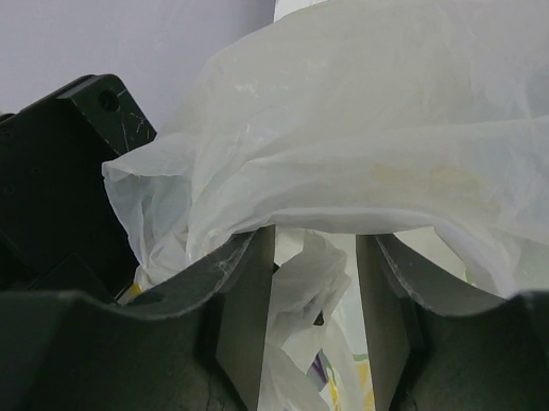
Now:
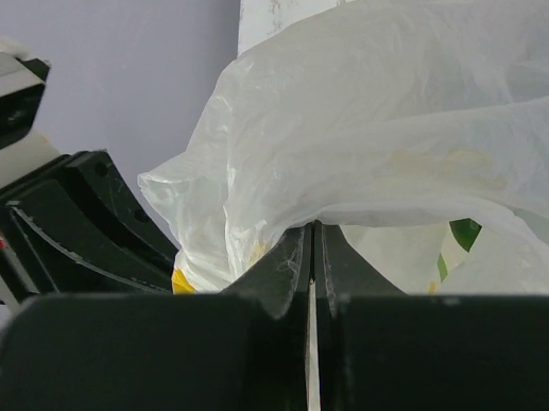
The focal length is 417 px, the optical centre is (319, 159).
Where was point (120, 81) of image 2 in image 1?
[154, 60]
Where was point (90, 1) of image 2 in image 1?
out of view
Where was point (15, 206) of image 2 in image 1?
moved
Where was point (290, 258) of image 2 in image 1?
on the gripper
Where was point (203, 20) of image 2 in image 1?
[239, 1]
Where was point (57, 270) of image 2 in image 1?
moved
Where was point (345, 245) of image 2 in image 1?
on the gripper
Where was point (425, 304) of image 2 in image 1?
on the gripper
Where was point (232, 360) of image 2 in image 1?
on the gripper
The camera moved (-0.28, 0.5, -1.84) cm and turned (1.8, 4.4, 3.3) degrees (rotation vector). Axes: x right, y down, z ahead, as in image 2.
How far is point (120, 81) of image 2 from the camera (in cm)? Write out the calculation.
Same point in image 1: (154, 60)
Lens distortion: small
Without the rotation = (154, 60) rotated by (-1.8, -4.4, -3.3) degrees = (112, 81)
Disparity in x = 112 - 120 = -8 px, too small to triangulate
Depth: about 68.4 cm
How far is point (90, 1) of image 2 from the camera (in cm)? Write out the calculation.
Same point in image 1: out of view, so can't triangulate
Depth: about 60.7 cm
